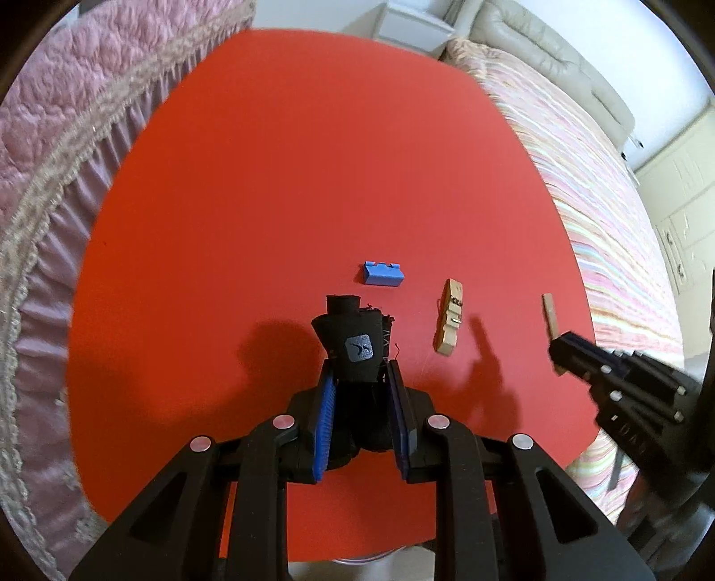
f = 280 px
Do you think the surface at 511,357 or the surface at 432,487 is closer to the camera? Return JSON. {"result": "surface at 432,487"}
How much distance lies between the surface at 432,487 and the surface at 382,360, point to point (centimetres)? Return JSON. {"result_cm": 11.5}
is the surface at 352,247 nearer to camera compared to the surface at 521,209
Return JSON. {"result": true}
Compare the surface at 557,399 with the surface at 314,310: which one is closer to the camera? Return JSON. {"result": "surface at 314,310"}
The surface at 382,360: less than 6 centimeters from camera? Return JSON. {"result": false}
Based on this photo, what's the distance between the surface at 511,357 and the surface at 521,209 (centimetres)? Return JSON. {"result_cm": 18.6}
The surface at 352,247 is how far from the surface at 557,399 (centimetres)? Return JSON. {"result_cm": 23.8}
